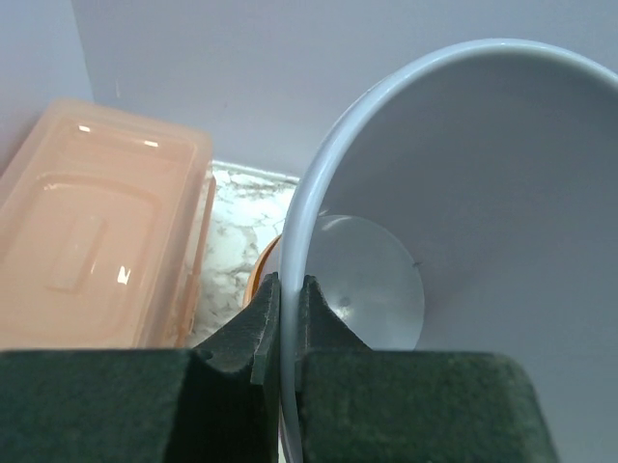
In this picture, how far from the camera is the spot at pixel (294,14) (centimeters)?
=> Relative to the camera, the spot at pixel (294,14) sits at a depth of 50.0 centimeters.
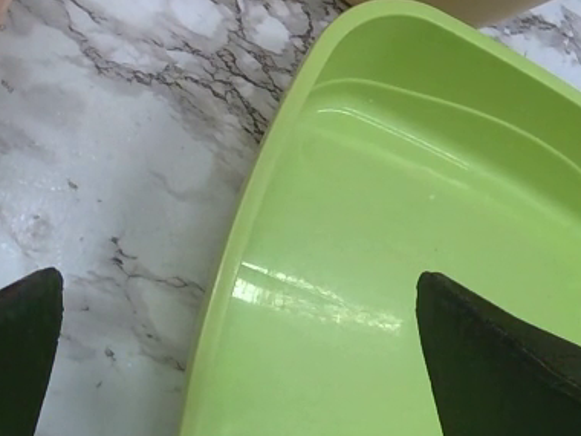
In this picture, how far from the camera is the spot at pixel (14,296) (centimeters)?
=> Relative to the camera, the spot at pixel (14,296) sits at a depth of 12.2 centimeters.
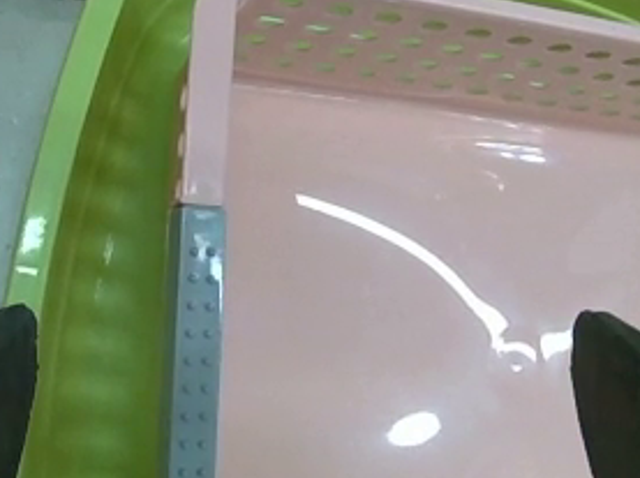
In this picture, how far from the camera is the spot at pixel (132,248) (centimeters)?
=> Relative to the camera, the spot at pixel (132,248) sits at a depth of 28.9 centimeters.
